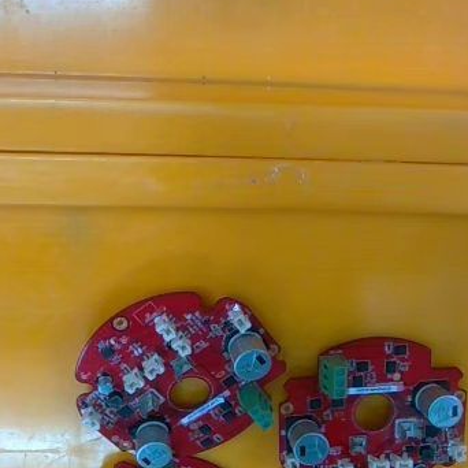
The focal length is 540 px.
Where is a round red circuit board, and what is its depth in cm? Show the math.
Pixel: (136, 366)
Edges: (75, 374), (281, 374)
Size in the image = 281 - 75 = 206 px
Real size ~ 9.3 cm
Distance from the camera = focal length * real size / size in the image = 540 * 9.3 / 206 = 24.4 cm
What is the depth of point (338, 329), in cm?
24.7
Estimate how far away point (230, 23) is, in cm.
20.1
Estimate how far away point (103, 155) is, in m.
0.15
